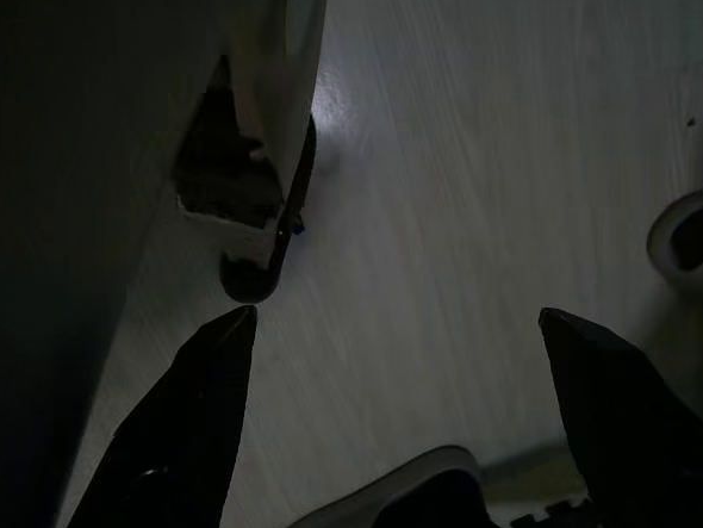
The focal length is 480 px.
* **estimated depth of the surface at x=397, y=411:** 531 mm
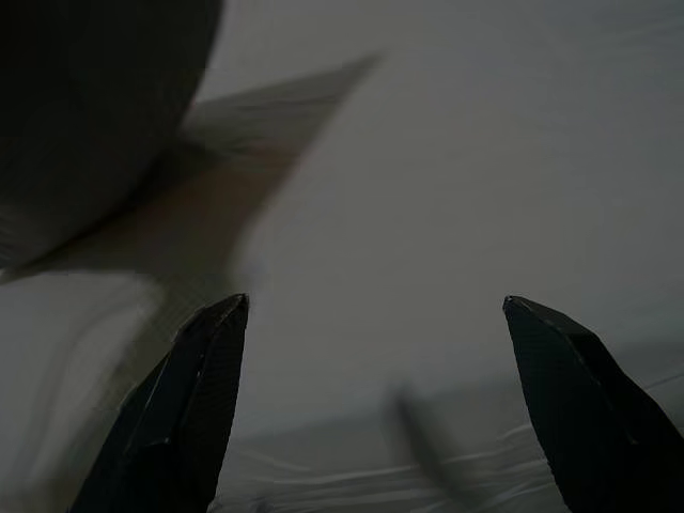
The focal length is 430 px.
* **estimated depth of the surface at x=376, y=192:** 290 mm
